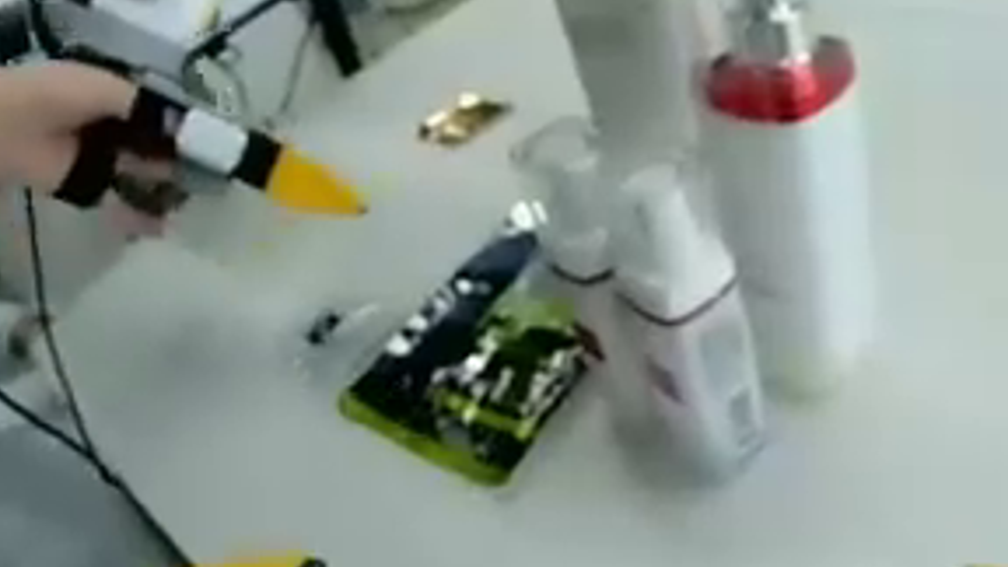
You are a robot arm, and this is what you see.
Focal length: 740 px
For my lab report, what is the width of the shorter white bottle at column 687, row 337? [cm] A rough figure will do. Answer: 4 cm
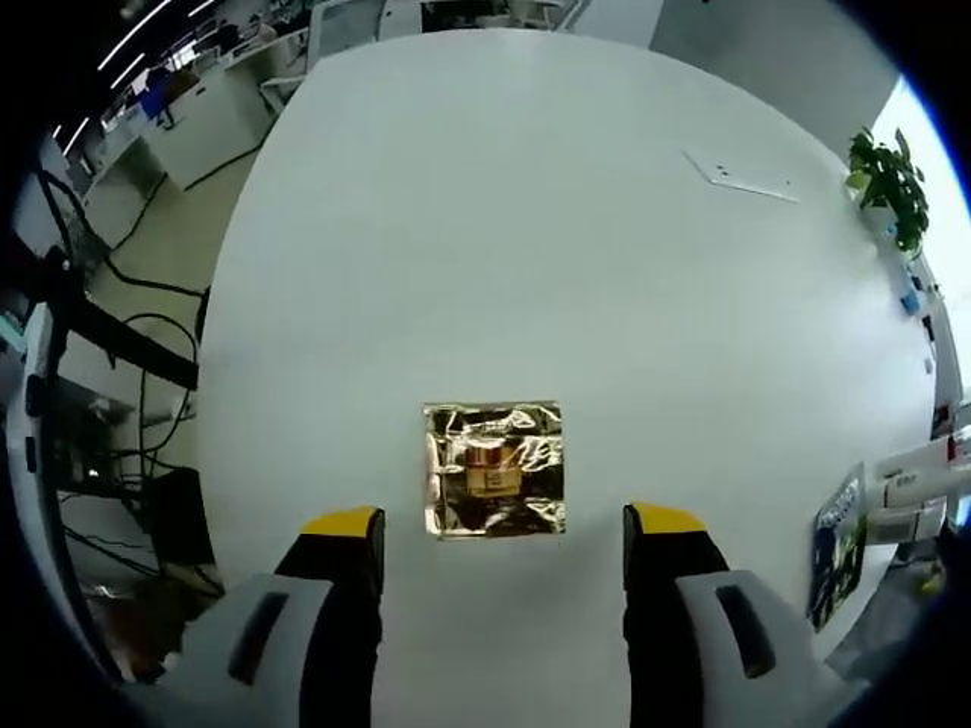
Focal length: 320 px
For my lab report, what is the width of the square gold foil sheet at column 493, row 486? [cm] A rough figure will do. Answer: 6 cm
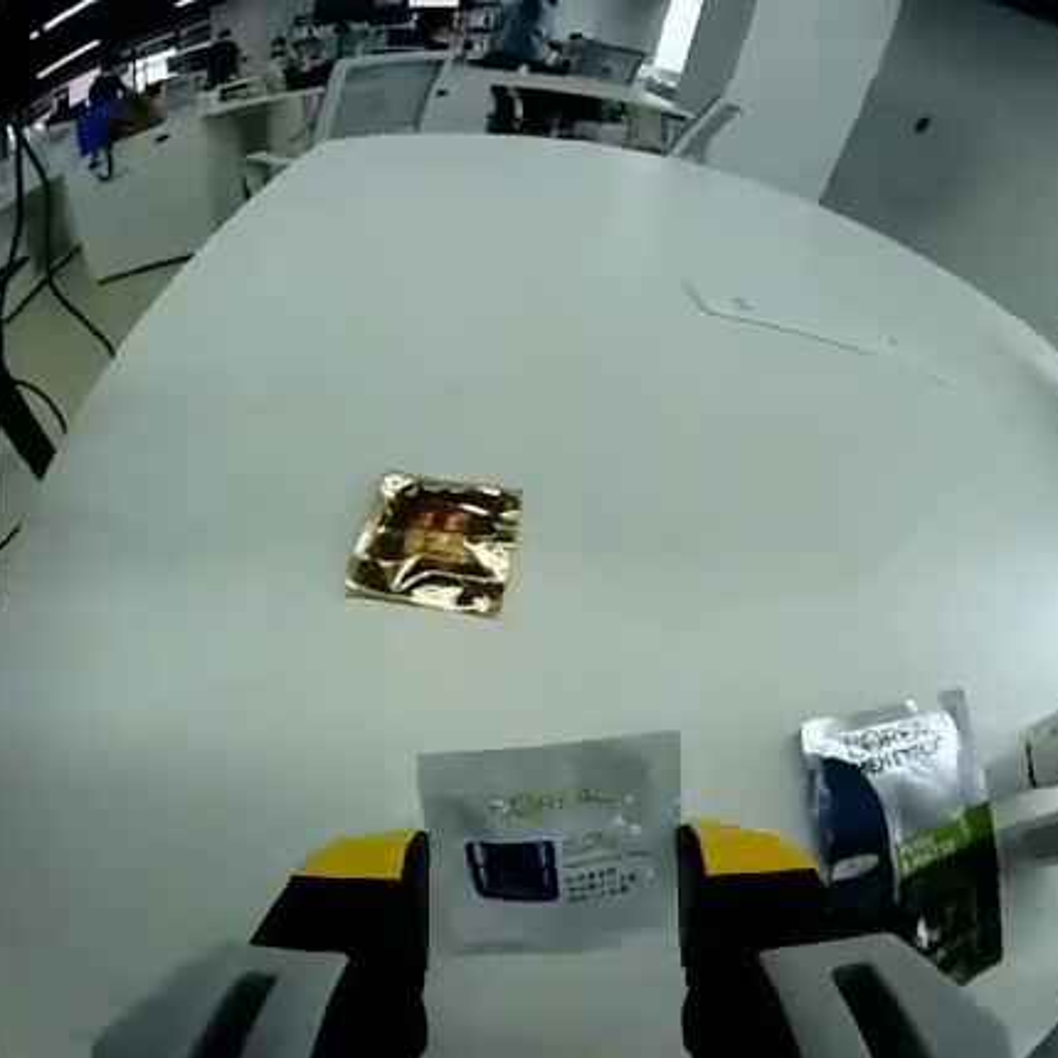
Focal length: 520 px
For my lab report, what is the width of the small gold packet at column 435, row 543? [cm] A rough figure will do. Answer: 6 cm
